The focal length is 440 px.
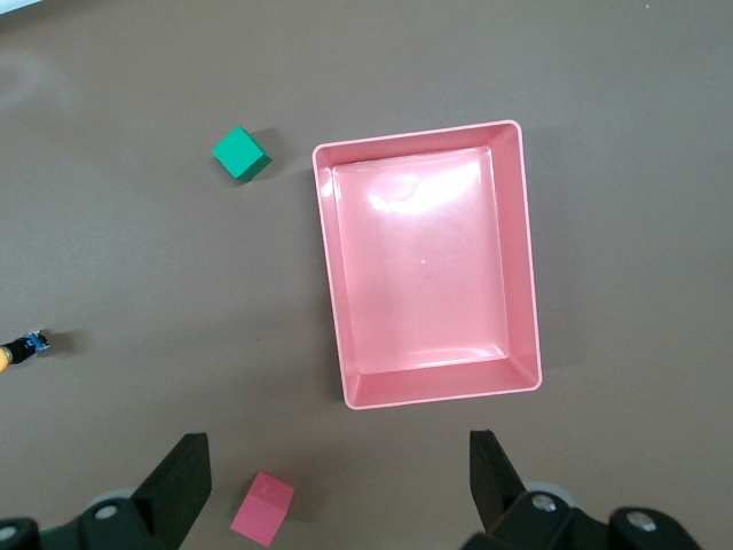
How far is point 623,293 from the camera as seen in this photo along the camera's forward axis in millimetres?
614

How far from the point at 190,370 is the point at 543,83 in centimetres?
63.7

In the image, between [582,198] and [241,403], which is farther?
[241,403]

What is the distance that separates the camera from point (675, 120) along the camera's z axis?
58.3cm

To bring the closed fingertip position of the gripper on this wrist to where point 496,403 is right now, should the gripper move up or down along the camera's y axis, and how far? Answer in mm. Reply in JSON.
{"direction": "down", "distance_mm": 124}

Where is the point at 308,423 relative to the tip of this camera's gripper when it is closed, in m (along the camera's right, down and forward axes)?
(-0.079, 0.157, 0.491)

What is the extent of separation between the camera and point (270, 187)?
0.614 metres

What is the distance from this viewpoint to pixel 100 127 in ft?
2.007

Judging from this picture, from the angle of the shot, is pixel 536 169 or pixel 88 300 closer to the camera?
pixel 536 169

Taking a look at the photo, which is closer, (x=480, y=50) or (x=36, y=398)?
(x=480, y=50)

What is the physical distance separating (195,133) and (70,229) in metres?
0.231

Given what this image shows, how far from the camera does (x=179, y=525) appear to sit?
0.126 metres

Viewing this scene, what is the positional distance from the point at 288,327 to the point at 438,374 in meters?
0.222

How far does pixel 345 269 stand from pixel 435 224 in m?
0.141

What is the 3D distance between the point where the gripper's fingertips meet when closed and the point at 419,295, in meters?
0.468

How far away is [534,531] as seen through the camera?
0.310 feet

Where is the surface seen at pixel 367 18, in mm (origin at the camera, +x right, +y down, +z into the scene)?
(-3, -341, 581)

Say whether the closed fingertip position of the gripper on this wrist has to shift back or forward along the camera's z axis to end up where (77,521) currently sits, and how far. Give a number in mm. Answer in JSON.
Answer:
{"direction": "back", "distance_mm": 62}

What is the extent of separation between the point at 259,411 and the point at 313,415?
8.0 centimetres

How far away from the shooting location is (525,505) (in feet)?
0.340

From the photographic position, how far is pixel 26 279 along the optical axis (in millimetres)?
642

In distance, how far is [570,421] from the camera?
25.20 inches

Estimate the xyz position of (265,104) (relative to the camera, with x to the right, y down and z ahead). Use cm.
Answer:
(-14.2, -23.4, 60.0)

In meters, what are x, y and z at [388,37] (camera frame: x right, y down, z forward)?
(0.026, -0.317, 0.583)

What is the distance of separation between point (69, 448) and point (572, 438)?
0.758m
